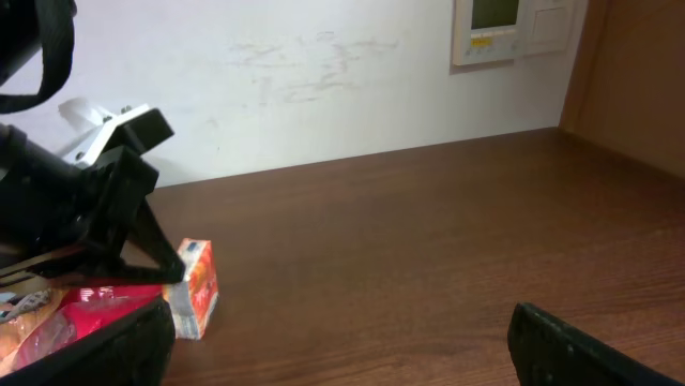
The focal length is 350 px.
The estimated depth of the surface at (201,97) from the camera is 56 cm.
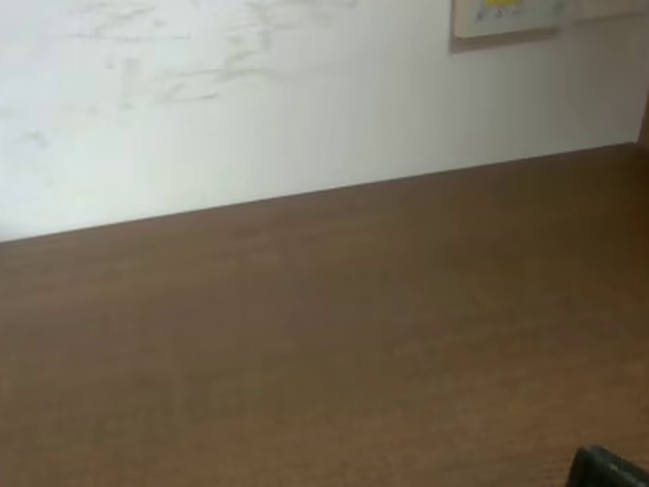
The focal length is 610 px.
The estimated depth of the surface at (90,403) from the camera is 37 cm.
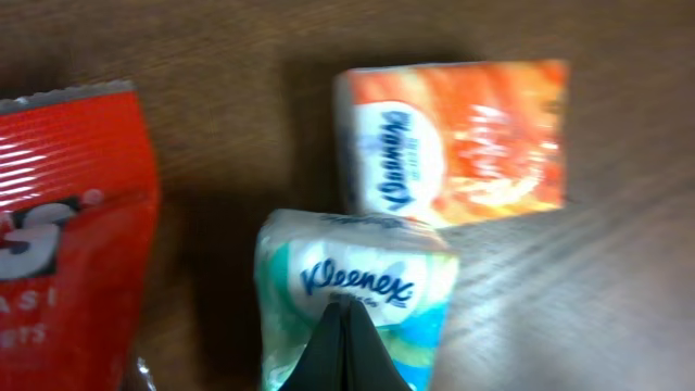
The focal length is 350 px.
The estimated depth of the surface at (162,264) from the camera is 12 cm.
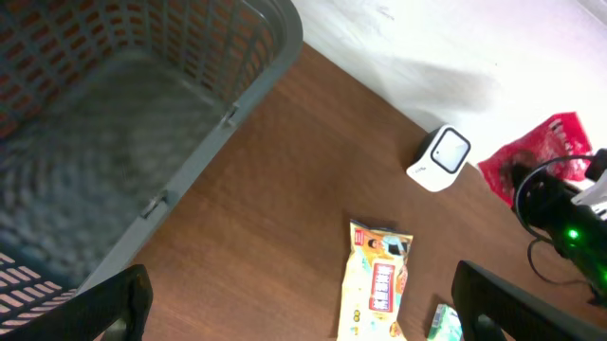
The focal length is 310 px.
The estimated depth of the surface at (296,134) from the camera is 63 cm.
